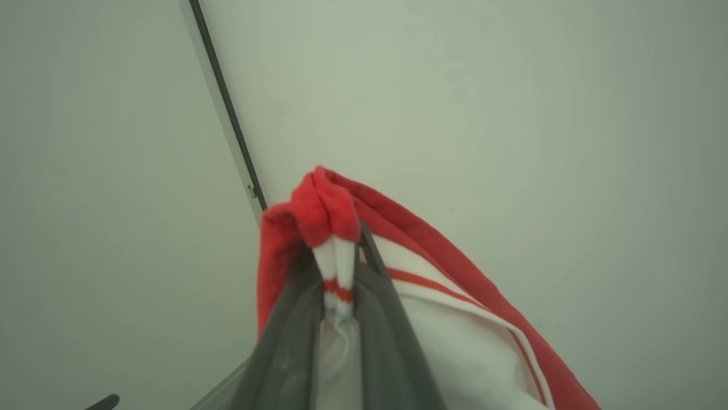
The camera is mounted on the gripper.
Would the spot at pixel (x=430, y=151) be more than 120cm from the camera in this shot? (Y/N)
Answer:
N
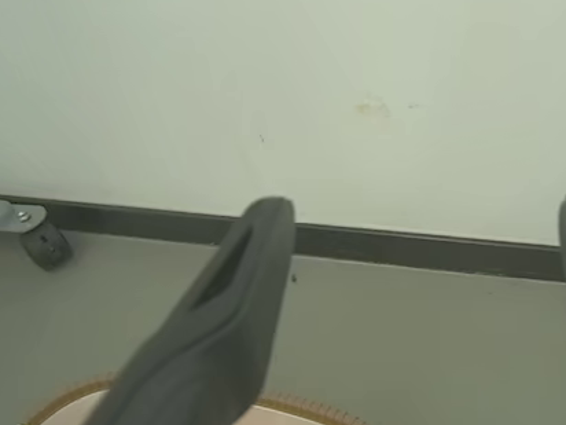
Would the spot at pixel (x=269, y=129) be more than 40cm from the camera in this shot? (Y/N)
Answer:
Y
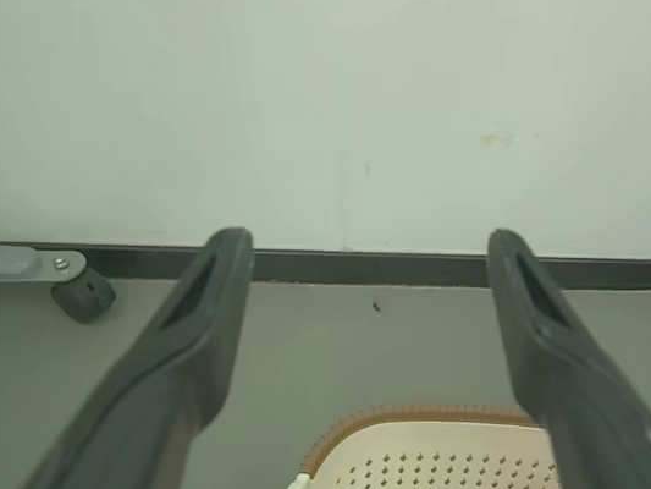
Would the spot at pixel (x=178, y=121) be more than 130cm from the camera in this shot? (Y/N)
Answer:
N
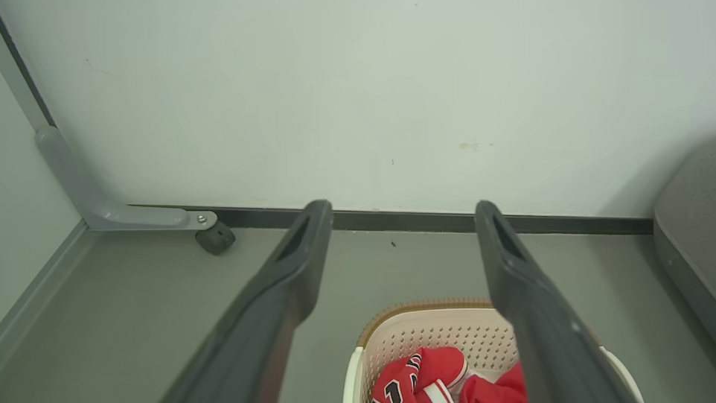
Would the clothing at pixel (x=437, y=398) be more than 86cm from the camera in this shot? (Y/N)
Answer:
N
